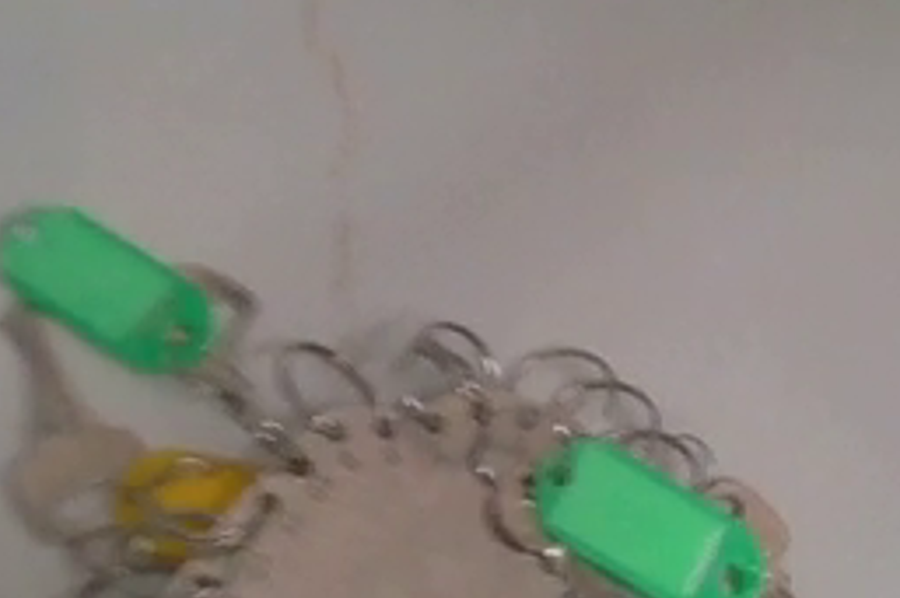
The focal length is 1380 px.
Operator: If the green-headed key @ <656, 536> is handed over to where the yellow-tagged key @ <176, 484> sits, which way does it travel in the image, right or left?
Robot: left
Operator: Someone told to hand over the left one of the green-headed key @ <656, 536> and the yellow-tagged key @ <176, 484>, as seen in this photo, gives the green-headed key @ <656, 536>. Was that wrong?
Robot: yes
